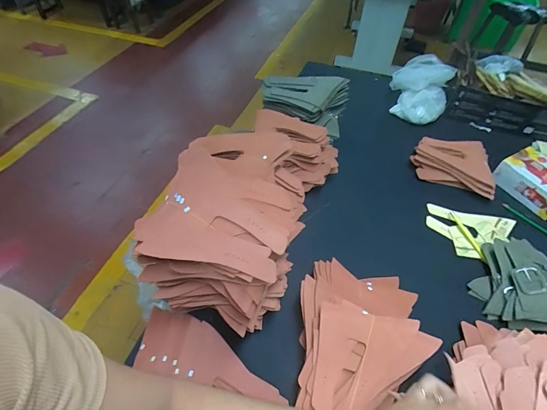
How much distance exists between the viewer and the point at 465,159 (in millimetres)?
800

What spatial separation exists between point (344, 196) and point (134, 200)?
58.26 inches

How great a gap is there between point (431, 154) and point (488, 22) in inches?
84.01

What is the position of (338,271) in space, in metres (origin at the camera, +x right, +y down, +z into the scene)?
(0.124, 0.127, 0.594)

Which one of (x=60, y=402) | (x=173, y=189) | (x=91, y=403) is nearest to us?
(x=60, y=402)

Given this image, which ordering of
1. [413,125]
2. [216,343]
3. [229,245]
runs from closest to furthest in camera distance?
[229,245] → [216,343] → [413,125]

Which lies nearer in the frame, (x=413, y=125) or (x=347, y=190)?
(x=347, y=190)

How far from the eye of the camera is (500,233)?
705 millimetres

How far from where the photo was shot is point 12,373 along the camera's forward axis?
0.566ft

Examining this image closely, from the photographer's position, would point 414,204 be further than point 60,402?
Yes

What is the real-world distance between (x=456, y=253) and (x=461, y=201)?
6.12 inches

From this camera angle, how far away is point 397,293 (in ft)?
1.945

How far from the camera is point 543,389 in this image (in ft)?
1.178

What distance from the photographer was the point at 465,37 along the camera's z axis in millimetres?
960

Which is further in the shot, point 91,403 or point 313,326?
point 313,326

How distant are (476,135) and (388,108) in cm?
27.4

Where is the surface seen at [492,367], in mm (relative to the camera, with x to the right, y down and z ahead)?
(284, 211, 402)

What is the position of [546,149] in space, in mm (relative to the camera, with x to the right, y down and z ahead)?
(782, -160, 890)

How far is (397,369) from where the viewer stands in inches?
18.35

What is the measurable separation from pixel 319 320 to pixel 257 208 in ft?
0.694

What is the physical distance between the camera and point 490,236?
2.292ft

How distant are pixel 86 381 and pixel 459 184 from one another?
0.835 metres

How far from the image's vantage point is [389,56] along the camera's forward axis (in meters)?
2.467
